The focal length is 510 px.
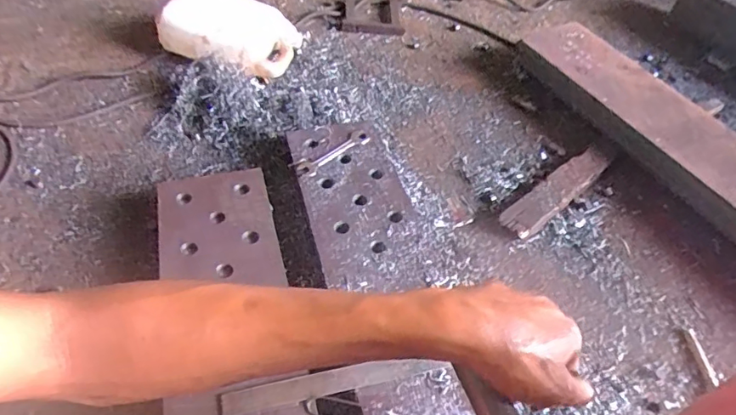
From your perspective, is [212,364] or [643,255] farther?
[643,255]

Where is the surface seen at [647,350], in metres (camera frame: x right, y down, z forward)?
(0.481, 0.247, 0.879)

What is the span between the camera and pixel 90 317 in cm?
31.1

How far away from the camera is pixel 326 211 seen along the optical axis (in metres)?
0.917

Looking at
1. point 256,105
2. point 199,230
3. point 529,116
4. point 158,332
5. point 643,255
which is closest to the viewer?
point 158,332

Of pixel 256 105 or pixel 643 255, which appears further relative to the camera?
pixel 256 105

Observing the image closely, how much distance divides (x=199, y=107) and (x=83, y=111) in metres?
0.263

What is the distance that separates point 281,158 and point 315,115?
0.477 ft

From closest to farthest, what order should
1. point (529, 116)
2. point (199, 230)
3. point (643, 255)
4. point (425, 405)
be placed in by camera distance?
point (425, 405) < point (199, 230) < point (643, 255) < point (529, 116)

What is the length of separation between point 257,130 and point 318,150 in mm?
193

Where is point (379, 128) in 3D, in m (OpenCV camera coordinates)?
(0.027, -0.186, 1.205)

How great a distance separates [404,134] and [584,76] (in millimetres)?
452

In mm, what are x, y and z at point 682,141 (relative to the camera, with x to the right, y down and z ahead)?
(661, -138, 1070)

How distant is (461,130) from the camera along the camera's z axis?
1.216 metres

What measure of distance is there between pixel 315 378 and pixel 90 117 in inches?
32.32

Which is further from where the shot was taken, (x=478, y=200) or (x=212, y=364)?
(x=478, y=200)

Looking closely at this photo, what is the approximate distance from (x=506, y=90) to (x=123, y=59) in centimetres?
97.7

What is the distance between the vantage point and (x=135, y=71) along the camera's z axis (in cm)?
126.6

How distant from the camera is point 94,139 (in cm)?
111.4

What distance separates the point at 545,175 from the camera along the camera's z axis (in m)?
1.110

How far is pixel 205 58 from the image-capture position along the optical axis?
1.185 m

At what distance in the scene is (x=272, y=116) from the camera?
3.680 feet

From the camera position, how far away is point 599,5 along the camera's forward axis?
1.679 metres
